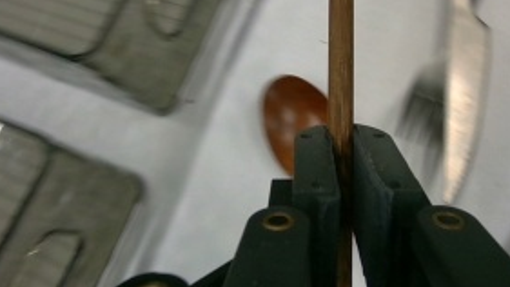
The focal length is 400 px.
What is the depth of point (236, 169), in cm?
21.9
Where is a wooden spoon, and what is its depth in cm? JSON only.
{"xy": [294, 111], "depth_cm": 20.3}
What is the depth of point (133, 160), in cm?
22.8
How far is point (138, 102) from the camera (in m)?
0.22
